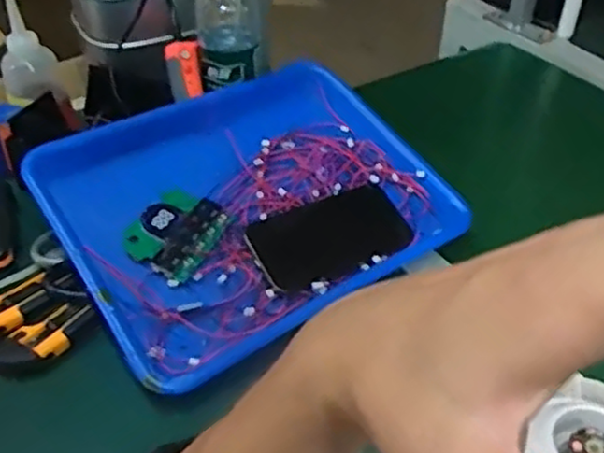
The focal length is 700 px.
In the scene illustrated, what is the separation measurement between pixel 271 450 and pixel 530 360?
10.7 centimetres

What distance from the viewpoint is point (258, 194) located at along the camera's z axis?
63.4 centimetres

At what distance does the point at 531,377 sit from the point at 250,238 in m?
0.451

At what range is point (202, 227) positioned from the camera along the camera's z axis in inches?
23.49

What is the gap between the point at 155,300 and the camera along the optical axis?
0.550m

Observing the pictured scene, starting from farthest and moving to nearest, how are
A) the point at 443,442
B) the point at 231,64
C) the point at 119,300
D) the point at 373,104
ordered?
1. the point at 373,104
2. the point at 231,64
3. the point at 119,300
4. the point at 443,442

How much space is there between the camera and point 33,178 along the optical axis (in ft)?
1.948

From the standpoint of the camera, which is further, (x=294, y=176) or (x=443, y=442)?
(x=294, y=176)

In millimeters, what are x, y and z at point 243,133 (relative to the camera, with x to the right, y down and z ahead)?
(-57, -92, 685)

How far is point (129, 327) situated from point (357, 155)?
0.918 ft

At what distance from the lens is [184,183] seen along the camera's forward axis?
2.223 ft

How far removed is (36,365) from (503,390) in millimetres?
437

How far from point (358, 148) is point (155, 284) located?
246mm

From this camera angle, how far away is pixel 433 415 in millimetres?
176

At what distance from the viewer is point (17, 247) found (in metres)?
0.604

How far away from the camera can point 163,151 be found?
652 millimetres

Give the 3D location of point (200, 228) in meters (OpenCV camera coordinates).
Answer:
(-0.086, 0.001, 0.595)

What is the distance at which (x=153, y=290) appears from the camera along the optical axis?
55.4cm

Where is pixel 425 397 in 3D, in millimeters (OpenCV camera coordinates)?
(31, 43, 179)

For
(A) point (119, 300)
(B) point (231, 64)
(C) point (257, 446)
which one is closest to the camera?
(C) point (257, 446)

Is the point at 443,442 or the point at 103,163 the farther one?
the point at 103,163

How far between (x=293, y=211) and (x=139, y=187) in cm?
15.0
